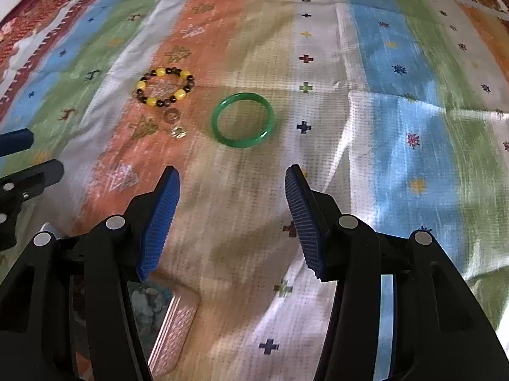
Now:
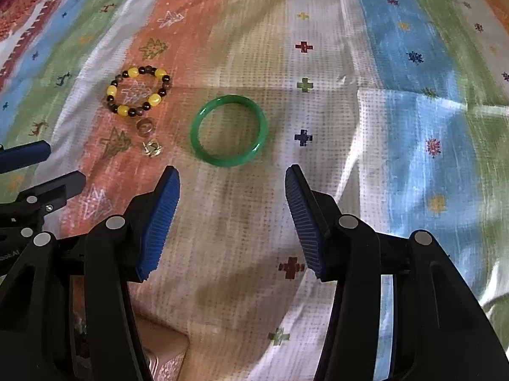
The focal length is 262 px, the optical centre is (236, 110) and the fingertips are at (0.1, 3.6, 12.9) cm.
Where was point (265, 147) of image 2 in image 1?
[272, 133]
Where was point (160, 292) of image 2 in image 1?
[178, 251]
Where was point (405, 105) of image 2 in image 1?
[388, 105]
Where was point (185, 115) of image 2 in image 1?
[206, 107]
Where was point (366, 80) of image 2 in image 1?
[356, 85]
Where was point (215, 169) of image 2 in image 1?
[231, 149]
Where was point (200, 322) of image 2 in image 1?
[212, 278]
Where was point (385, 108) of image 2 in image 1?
[372, 107]
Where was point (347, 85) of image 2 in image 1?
[340, 88]
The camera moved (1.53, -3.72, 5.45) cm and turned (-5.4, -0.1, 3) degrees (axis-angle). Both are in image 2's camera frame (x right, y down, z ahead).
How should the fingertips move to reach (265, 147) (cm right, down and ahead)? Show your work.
Same point in image 1: (272, 133)
Lens distortion: small
Without the rotation = (272, 133) rotated by (5.4, 0.1, -3) degrees = (273, 106)
Parallax in y = 106 - 147 = -41 px
Pixels from centre = 106 - 110 = -4 px
Depth = (focal length × move down - pixels from centre × move ahead) / parallax = (262 × (-3.72) - (-4) × 5.45) / (-41) = (-974.64 - (-21.8)) / (-41) = -952.84 / (-41) = 23.2 cm
Right of the camera = (x - centre x) × depth / focal length = (265 - 236) × 23.2 / 262 = 2.6 cm
Down from the camera = (y - centre y) × depth / focal length = (147 - 110) × 23.2 / 262 = 3.3 cm
From the fingertips = (right, down, depth) - fingertips = (2.6, 3.3, 23.2) - (0.1, 3.6, 12.9) = (2.5, -0.3, 10.3) cm
Between the fingers? no
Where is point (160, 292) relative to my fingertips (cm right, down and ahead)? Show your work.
Same point in image 1: (178, 251)
Lens distortion: too large to triangulate
Depth ≈ 17.3 cm
Right of the camera ≈ -6.3 cm
Down from the camera ≈ 15.1 cm
From the fingertips = (right, down, depth) - fingertips = (-6.3, 15.1, 17.3) - (0.1, 3.6, 12.9) = (-6.4, 11.5, 4.4) cm
Between the fingers? no
